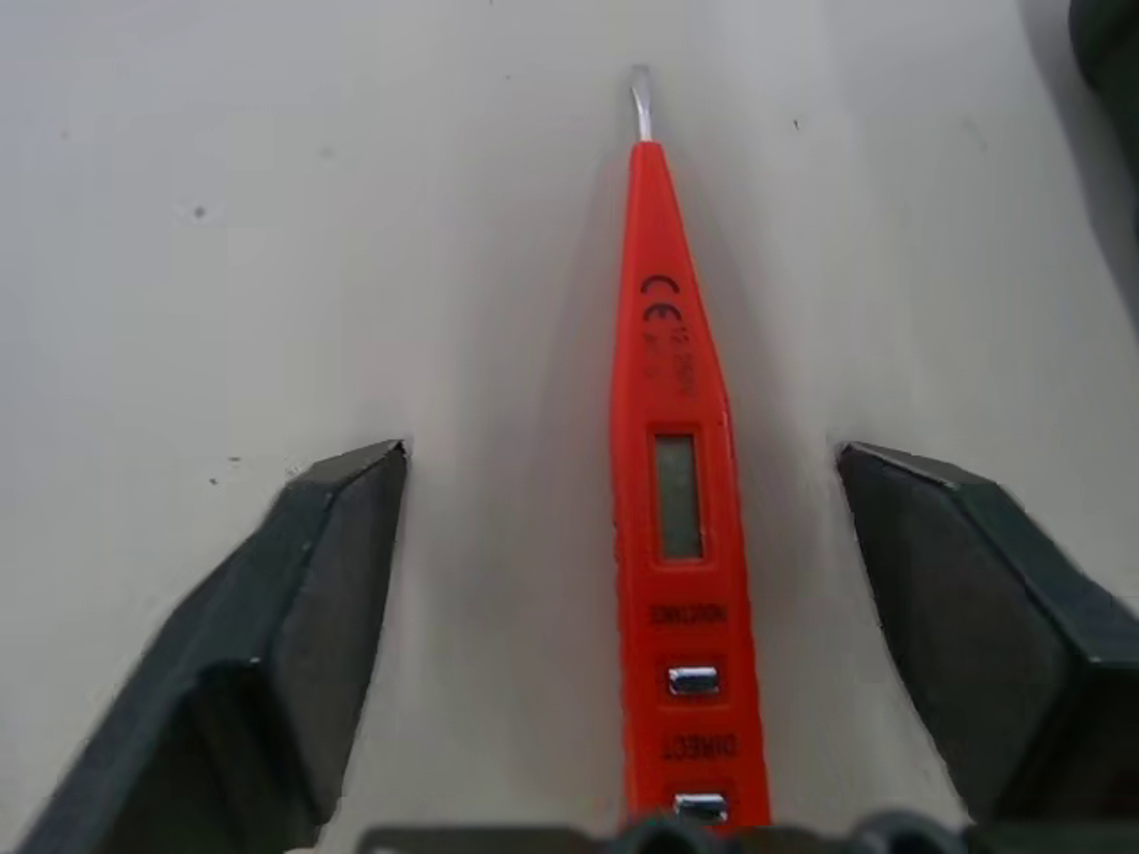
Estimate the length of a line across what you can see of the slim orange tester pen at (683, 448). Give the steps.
Physical span: about 1.6 cm
Edges: (610, 454), (733, 444)
Apparent span = sqrt((733 - 610)^2 + (454 - 444)^2) = 123 px
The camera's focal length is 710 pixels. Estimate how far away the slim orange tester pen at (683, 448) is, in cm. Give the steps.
Depth = focal length * physical span / apparent span = 710 * 1.6 / 123 = 9.2 cm
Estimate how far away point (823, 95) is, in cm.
11.9
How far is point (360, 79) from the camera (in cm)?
12.0
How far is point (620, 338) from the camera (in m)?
0.099
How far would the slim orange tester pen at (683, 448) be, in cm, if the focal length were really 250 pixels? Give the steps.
Depth = focal length * physical span / apparent span = 250 * 1.6 / 123 = 3.3 cm
